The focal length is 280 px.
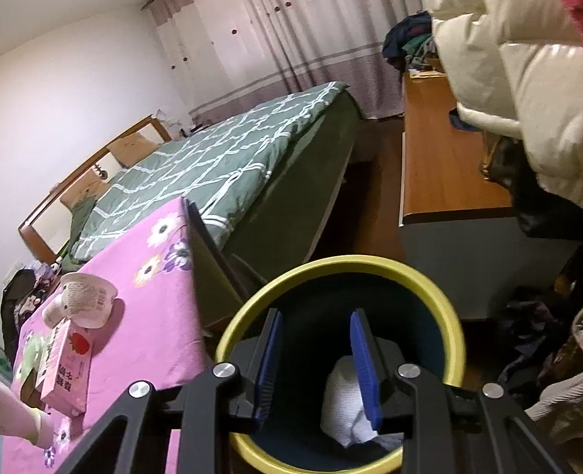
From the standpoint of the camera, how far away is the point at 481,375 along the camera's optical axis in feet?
1.938

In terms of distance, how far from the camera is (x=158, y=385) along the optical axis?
0.207 meters

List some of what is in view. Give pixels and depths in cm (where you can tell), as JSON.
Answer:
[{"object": "floor", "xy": [370, 185], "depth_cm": 180.7}, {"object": "white cup", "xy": [85, 299], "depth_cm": 28.7}, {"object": "pink carton", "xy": [66, 370]}]

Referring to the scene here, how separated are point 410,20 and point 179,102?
110.14 inches

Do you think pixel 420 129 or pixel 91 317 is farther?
pixel 420 129

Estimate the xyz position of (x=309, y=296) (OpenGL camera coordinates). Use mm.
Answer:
(21, -69, -324)

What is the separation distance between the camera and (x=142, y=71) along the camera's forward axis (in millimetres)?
2552

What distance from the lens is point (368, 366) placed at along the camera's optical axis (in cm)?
8.0

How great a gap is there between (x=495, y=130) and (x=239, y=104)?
3.238 meters

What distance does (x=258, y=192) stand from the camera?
0.910 metres

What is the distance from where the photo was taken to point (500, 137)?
400mm

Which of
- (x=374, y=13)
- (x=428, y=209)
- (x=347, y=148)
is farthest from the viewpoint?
(x=374, y=13)

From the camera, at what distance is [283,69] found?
2.587 m

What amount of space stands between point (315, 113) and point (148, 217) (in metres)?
1.170

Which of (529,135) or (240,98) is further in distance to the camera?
(240,98)

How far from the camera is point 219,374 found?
76 millimetres

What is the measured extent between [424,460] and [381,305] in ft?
0.893

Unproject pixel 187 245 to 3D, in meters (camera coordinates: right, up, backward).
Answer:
(-0.147, -0.012, -0.380)
